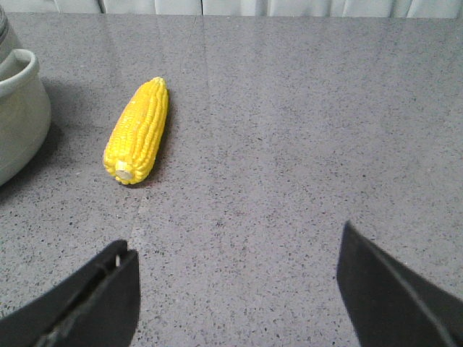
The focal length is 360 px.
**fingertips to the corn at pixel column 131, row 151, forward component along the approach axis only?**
244 millimetres forward.

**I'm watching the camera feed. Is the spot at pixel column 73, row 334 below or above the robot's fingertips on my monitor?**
The spot at pixel column 73, row 334 appears below the robot's fingertips in the image.

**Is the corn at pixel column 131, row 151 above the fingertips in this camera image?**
Yes.

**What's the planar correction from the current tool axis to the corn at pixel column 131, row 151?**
Move the gripper 104 millimetres to the left and 43 millimetres down.

